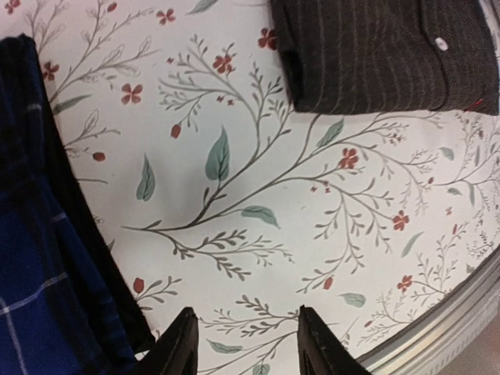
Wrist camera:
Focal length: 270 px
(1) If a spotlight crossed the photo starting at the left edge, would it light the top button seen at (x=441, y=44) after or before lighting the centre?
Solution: After
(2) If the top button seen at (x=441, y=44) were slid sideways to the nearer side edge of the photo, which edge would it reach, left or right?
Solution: Right
